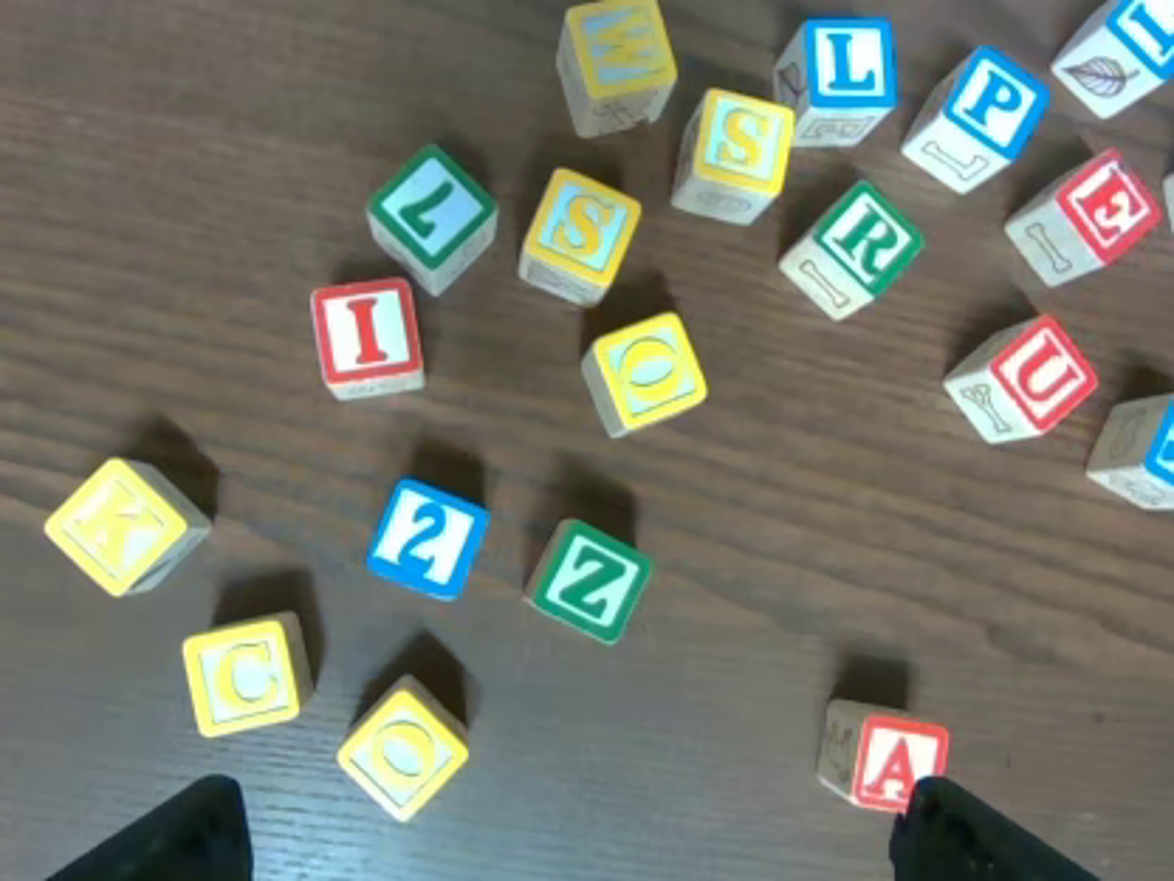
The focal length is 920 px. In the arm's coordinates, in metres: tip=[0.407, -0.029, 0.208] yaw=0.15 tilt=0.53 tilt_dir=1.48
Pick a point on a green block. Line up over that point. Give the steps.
Green block: at (594, 574)
Spot straight below the gripper: (472, 648)
Offset right in the image ≈ 0.036 m
Offset up in the image ≈ 0.026 m
Image right, in the arm's axes = (cos(yaw), sin(yaw)) = (cos(0.15), sin(0.15)) = (0.989, 0.149)
Image up, in the arm's axes = (-sin(yaw), cos(yaw)) = (-0.149, 0.989)
Move = offset right * image right + offset up * image up = 0.036 * (0.989, 0.149) + 0.026 * (-0.149, 0.989) = (0.032, 0.031) m
Target = tip + move = (0.407, -0.029) + (0.032, 0.031) = (0.439, 0.002) m
Distance to move = sqrt(0.032^2 + 0.031^2) = 0.045 m
Lined up already (within 0.02 m)? 0.045 >= 0.02, so no
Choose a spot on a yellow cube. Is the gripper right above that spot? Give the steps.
Yellow cube: at (404, 752)
Spot straight below the gripper: (472, 648)
Offset right in the image ≈ -0.020 m
Offset up in the image ≈ -0.028 m
Image right, in the arm's axes = (cos(yaw), sin(yaw)) = (cos(0.15), sin(0.15)) = (0.989, 0.149)
Image up, in the arm's axes = (-sin(yaw), cos(yaw)) = (-0.149, 0.989)
Move = offset right * image right + offset up * image up = -0.020 * (0.989, 0.149) + (-0.028) * (-0.149, 0.989) = (-0.016, -0.031) m
Target = tip + move = (0.407, -0.029) + (-0.016, -0.031) = (0.391, -0.060) m
Distance to move = sqrt((-0.016)^2 + (-0.031)^2) = 0.035 m
Lined up (within 0.02 m)? 0.035 >= 0.02, so no
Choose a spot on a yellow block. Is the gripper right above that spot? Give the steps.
Yellow block: at (743, 128)
Spot straight below the gripper: (472, 648)
Offset right in the image ≈ 0.082 m
Offset up in the image ≈ 0.168 m
Image right, in the arm's axes = (cos(yaw), sin(yaw)) = (cos(0.15), sin(0.15)) = (0.989, 0.149)
Image up, in the arm's axes = (-sin(yaw), cos(yaw)) = (-0.149, 0.989)
Move = offset right * image right + offset up * image up = 0.082 * (0.989, 0.149) + 0.168 * (-0.149, 0.989) = (0.056, 0.178) m
Target = tip + move = (0.407, -0.029) + (0.056, 0.178) = (0.463, 0.149) m
Distance to move = sqrt(0.056^2 + 0.178^2) = 0.187 m
Lined up (within 0.02 m)? 0.187 >= 0.02, so no
